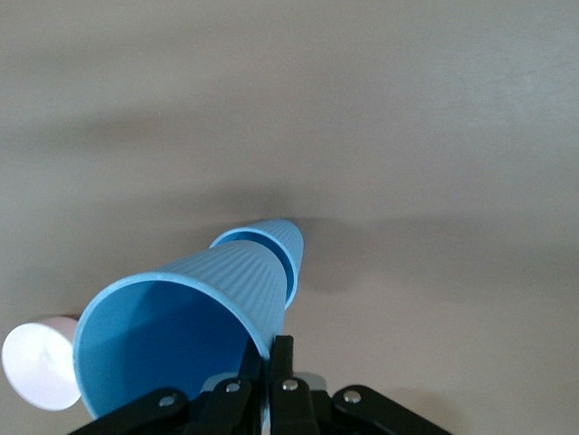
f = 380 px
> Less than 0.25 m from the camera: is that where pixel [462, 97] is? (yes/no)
no
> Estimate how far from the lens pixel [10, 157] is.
around 0.470 m
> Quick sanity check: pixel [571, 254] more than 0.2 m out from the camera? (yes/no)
yes
